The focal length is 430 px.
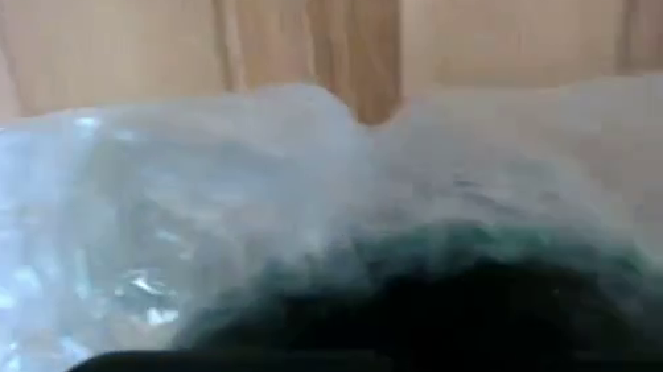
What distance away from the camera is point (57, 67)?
0.495 feet

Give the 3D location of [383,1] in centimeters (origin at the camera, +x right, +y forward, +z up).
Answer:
(1.7, 13.3, 5.8)

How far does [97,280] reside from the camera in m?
0.165

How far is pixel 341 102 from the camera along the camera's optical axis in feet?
0.467

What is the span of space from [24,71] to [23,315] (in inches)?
3.54

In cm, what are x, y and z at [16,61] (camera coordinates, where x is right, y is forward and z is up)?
(-10.5, 15.2, 4.2)

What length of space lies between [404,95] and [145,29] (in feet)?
0.285

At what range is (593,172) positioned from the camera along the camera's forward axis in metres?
0.136

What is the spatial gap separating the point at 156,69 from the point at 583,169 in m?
0.146

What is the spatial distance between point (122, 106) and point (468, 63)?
11.7 centimetres

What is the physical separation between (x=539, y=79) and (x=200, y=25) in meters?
0.111

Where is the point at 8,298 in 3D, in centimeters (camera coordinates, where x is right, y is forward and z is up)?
(-12.0, 16.9, -4.2)

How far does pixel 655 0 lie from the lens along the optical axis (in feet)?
0.402

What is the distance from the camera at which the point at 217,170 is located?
15.3 centimetres

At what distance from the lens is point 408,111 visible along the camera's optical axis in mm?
140

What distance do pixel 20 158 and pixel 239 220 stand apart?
0.270 feet

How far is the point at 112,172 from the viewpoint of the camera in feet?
0.519

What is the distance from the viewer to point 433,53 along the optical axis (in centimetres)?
13.5
